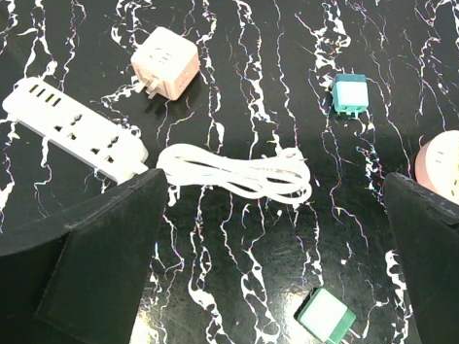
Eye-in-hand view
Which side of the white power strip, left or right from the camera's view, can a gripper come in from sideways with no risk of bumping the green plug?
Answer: Left.
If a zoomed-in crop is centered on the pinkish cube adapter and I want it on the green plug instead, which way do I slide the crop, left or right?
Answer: Right.
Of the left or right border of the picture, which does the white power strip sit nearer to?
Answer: Left.
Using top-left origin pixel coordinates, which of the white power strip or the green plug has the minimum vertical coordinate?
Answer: The white power strip.
